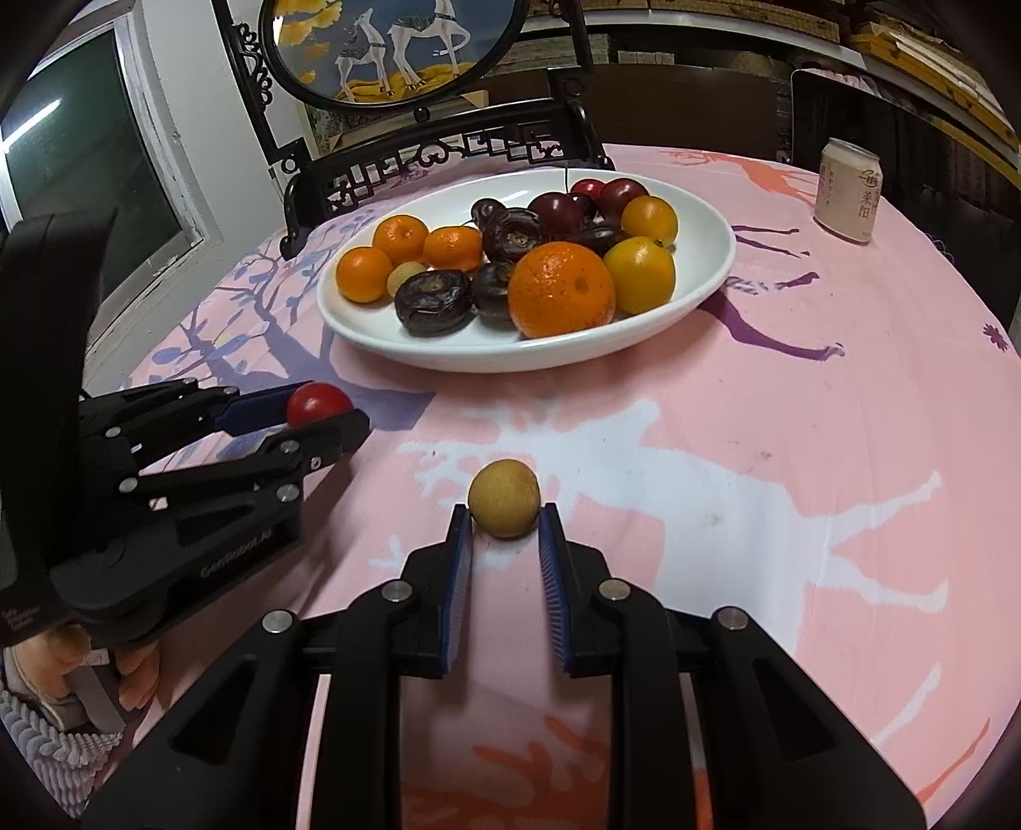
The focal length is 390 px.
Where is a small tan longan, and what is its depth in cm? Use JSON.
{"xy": [503, 498], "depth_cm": 12.0}
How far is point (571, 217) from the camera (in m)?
0.218
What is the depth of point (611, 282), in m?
0.152
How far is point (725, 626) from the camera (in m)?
0.063
